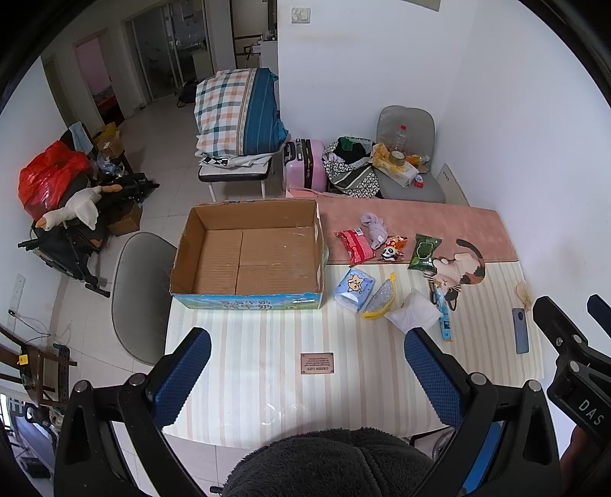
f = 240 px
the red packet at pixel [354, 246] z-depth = 0.614 m
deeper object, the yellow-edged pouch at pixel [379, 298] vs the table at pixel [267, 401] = the yellow-edged pouch
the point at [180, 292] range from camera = 0.492 m
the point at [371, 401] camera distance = 0.449 m
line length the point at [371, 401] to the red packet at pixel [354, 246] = 0.394 m
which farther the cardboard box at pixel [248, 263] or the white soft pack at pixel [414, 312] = the cardboard box
